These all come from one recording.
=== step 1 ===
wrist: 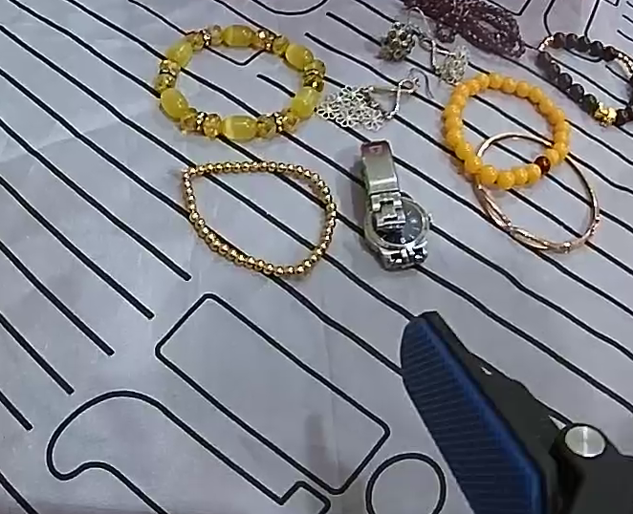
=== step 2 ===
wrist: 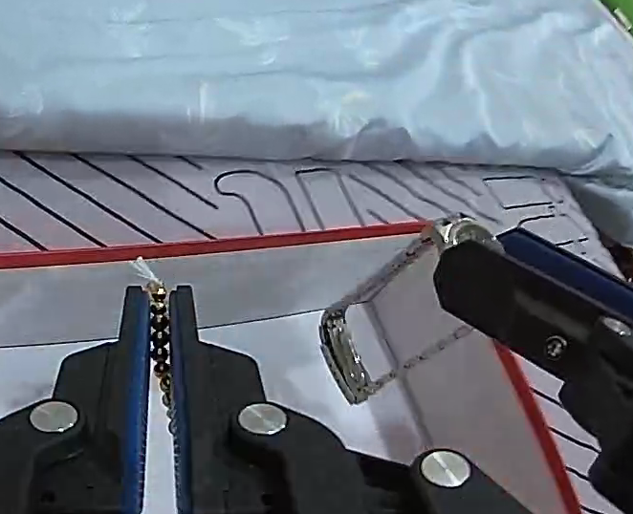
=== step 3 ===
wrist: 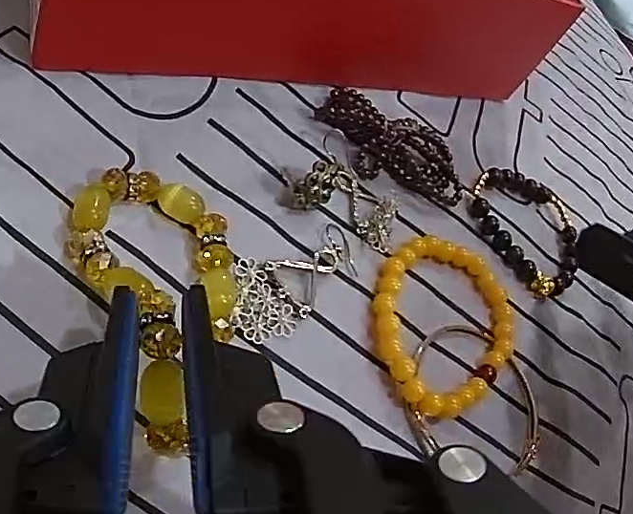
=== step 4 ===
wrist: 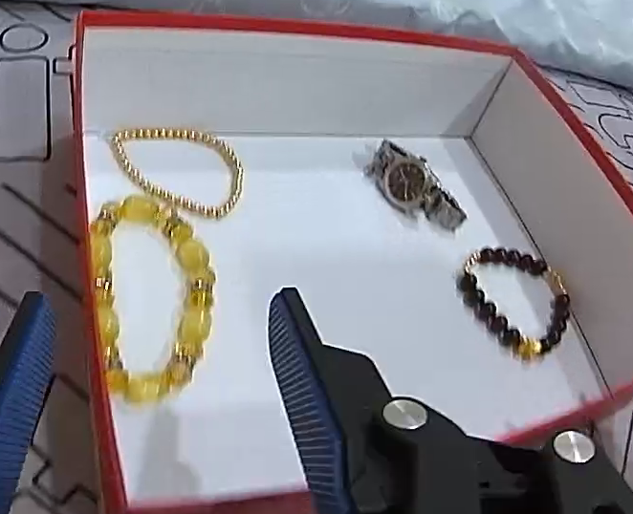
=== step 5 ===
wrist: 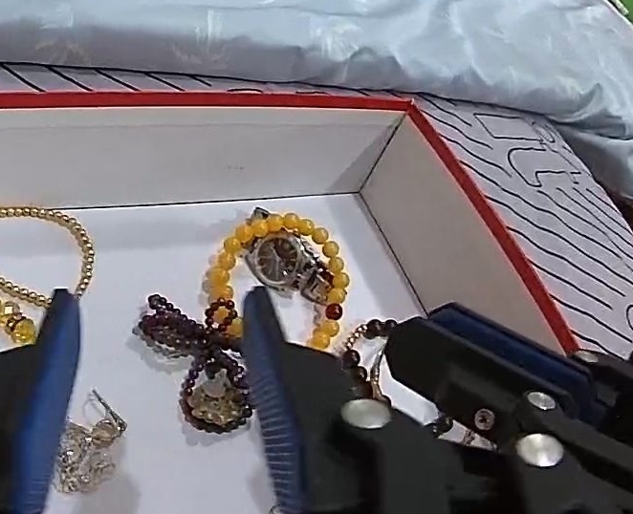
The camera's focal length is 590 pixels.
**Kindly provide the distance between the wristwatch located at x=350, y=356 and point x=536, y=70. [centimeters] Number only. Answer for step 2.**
42.6

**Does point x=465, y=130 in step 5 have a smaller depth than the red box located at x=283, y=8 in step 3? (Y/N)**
N

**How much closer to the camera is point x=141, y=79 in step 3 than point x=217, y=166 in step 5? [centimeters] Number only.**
7.5

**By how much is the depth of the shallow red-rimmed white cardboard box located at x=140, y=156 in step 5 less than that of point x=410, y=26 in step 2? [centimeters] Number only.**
20.1

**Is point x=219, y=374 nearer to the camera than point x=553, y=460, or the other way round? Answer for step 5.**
point x=553, y=460

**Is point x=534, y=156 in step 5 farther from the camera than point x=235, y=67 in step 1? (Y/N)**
Y

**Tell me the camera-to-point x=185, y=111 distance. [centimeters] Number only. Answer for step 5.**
22.3

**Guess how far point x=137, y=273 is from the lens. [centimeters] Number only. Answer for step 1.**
19.9

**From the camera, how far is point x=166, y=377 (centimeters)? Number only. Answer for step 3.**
13.7

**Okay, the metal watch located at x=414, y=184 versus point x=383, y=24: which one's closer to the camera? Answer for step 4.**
metal watch located at x=414, y=184

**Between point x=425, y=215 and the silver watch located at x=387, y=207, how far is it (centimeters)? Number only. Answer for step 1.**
1.6

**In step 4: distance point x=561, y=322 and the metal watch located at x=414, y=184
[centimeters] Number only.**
9.9

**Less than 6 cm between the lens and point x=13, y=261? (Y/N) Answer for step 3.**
N

